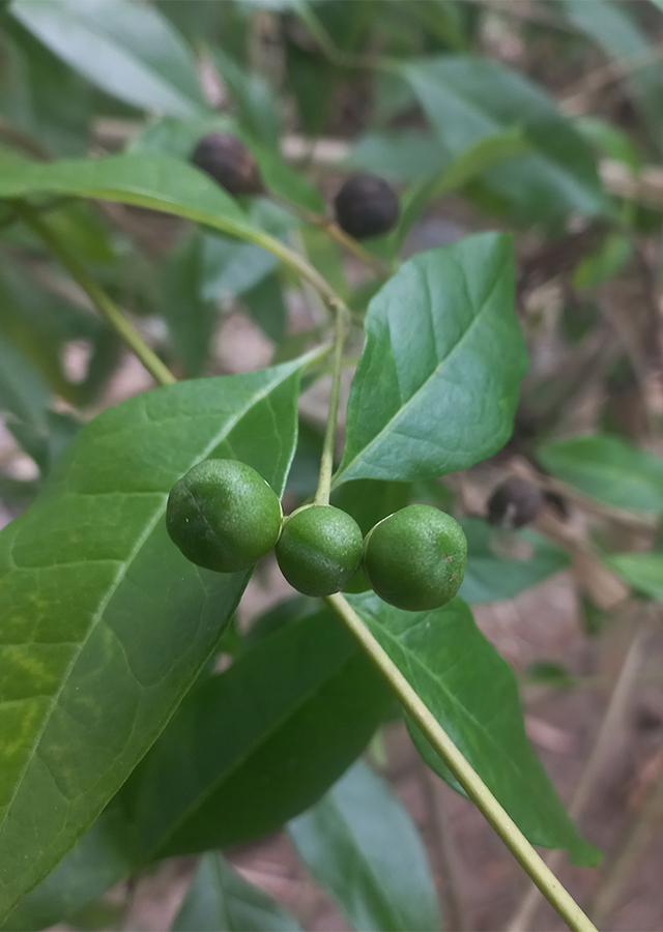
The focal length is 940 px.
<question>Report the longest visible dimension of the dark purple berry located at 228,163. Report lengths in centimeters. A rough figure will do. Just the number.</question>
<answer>1</answer>
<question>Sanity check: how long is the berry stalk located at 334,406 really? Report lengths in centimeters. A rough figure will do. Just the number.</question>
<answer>2</answer>
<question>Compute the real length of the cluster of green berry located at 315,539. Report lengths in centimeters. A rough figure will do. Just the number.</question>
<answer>2</answer>
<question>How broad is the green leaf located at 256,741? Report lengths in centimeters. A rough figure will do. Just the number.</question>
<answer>2</answer>
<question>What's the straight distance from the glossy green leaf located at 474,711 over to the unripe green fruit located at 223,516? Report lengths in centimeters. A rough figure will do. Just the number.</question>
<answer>3</answer>
